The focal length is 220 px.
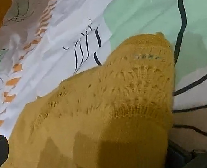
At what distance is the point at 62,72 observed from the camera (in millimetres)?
295

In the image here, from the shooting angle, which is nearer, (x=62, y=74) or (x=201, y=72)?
(x=201, y=72)

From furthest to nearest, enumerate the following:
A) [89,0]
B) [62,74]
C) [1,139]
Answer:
[89,0] > [62,74] > [1,139]

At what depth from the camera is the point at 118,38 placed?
23.3 centimetres

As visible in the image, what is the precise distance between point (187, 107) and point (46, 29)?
0.441m

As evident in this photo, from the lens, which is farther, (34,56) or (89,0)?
(34,56)

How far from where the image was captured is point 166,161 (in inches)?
4.30

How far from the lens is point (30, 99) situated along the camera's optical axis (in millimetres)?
336

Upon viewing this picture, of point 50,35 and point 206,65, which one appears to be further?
point 50,35

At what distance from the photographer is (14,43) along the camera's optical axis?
61.3cm

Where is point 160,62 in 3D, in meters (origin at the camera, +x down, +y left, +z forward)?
(-0.013, -0.034, 0.129)

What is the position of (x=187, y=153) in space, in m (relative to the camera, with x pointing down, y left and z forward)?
(0.033, -0.040, 0.097)

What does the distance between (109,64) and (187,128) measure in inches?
2.49

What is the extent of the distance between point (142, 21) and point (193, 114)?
119mm

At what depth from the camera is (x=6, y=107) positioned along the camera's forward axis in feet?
1.424

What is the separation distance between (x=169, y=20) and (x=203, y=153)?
12.3 centimetres

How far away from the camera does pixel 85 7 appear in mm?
334

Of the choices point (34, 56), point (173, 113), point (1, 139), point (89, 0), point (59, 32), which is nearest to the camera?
point (1, 139)

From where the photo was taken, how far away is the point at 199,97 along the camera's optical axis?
0.125m

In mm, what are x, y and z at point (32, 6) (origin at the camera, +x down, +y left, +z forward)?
(-267, 237, 696)

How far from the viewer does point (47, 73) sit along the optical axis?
33.0cm

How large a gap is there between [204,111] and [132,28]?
0.418ft

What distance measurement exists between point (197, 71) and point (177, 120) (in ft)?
0.113
